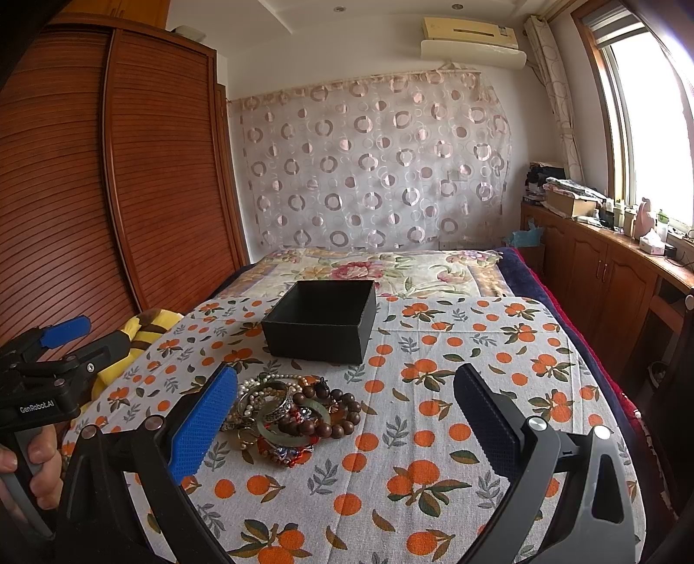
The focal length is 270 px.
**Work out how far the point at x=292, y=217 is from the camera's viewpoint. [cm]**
225.9 cm.

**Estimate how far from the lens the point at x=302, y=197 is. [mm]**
2168 mm.

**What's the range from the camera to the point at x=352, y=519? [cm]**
14.8 cm.

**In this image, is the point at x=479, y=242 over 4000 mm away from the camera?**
Nope.

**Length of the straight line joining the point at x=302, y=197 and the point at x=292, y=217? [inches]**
7.9 in.

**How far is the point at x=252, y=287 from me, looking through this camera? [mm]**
1140 mm.

